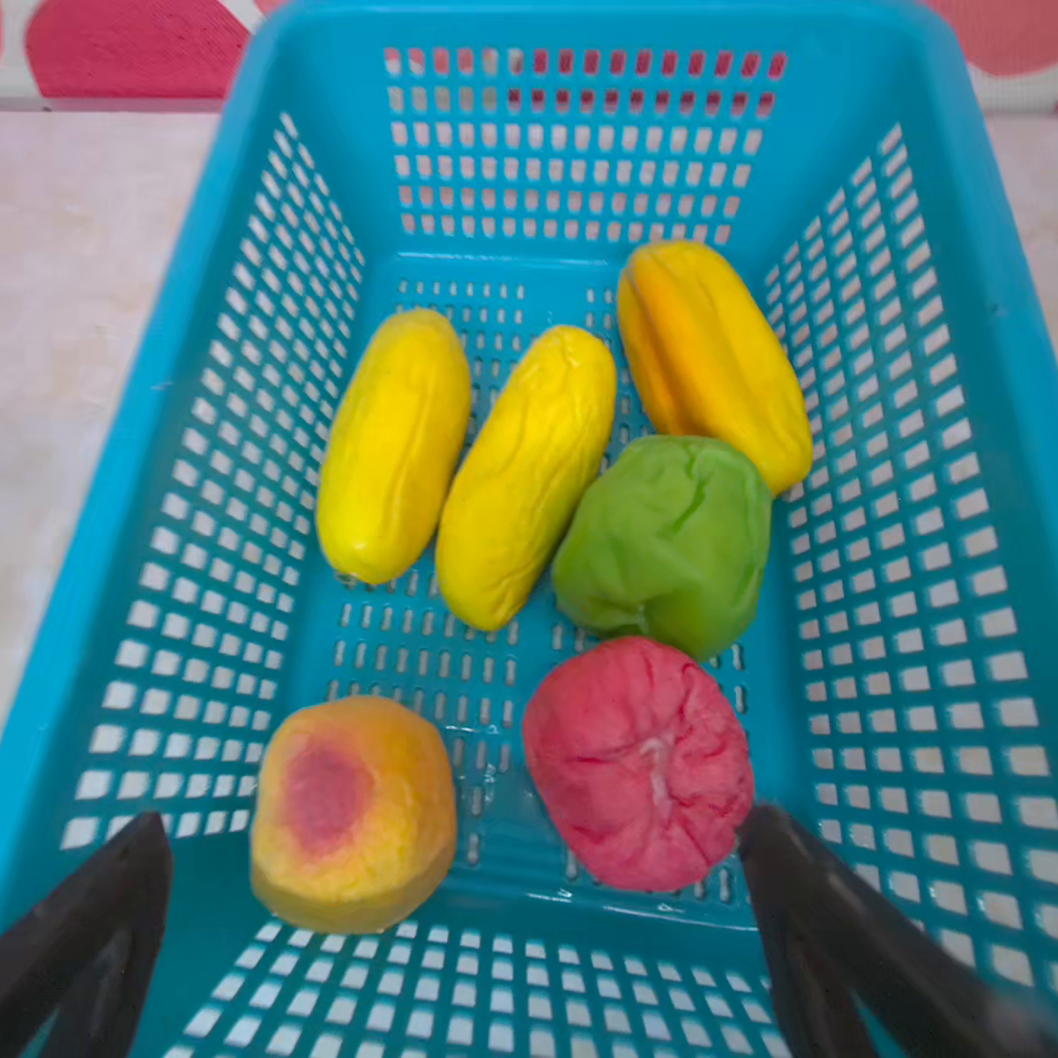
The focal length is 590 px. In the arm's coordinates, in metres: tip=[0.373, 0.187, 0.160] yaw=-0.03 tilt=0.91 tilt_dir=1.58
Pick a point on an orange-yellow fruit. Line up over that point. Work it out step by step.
Orange-yellow fruit: at (355, 817)
Spot straight below the gripper: (474, 831)
Offset right in the image ≈ -0.029 m
Offset up in the image ≈ 0.004 m
Image right, in the arm's axes = (cos(yaw), sin(yaw)) = (cos(-0.03), sin(-0.03)) = (1.000, -0.030)
Image up, in the arm's axes = (-sin(yaw), cos(yaw)) = (0.030, 1.000)
Move = offset right × image right + offset up × image up = -0.029 × (1.000, -0.030) + 0.004 × (0.030, 1.000) = (-0.029, 0.005) m
New position = tip + move = (0.373, 0.187) + (-0.029, 0.005) = (0.344, 0.192) m
Length of the move = √((-0.029)² + 0.005²) = 0.029 m
Lined up before moving (within 0.02 m)? 0.029 ≥ 0.02, so no
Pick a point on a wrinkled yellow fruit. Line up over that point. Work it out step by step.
Wrinkled yellow fruit: at (532, 465)
Spot straight below the gripper: (474, 831)
Offset right in the image ≈ 0.025 m
Offset up in the image ≈ 0.117 m
Image right, in the arm's axes = (cos(yaw), sin(yaw)) = (cos(-0.03), sin(-0.03)) = (1.000, -0.030)
Image up, in the arm's axes = (-sin(yaw), cos(yaw)) = (0.030, 1.000)
Move = offset right × image right + offset up × image up = 0.025 × (1.000, -0.030) + 0.117 × (0.030, 1.000) = (0.029, 0.116) m
New position = tip + move = (0.373, 0.187) + (0.029, 0.116) = (0.402, 0.303) m
Length of the move = √(0.029² + 0.116²) = 0.120 m
Lined up before moving (within 0.02 m)? 0.120 ≥ 0.02, so no
